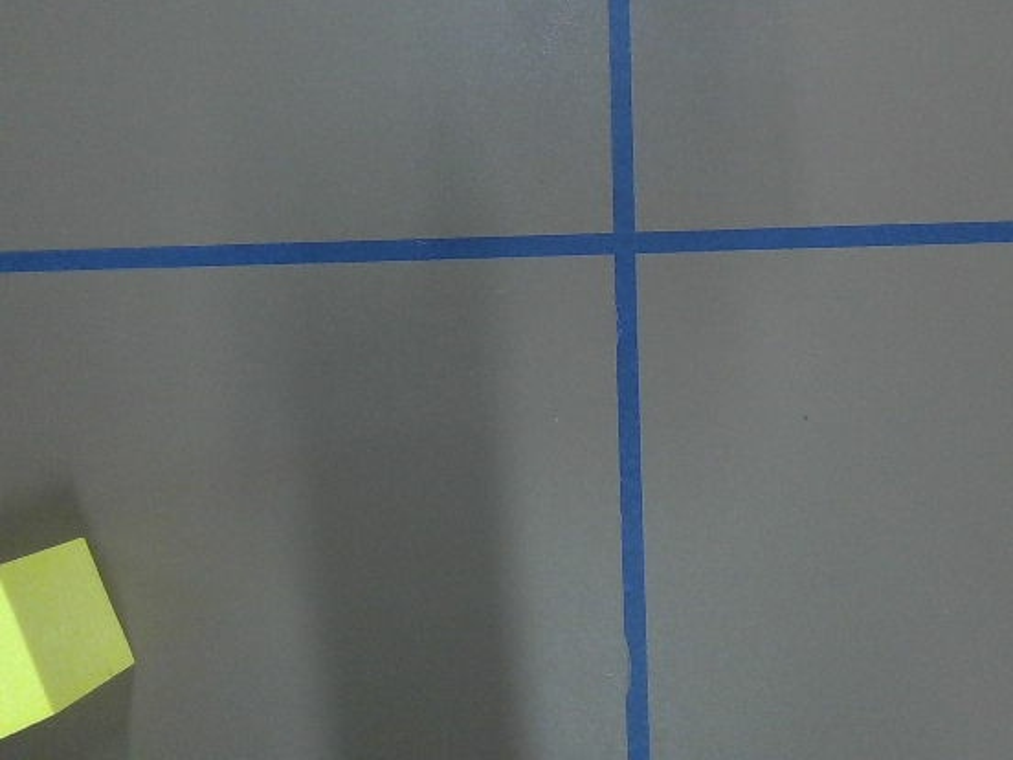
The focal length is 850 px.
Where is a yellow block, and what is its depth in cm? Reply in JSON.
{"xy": [63, 641], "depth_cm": 34.7}
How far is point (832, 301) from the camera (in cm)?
39.6
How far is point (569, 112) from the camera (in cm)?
40.1
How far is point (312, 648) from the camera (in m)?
0.388
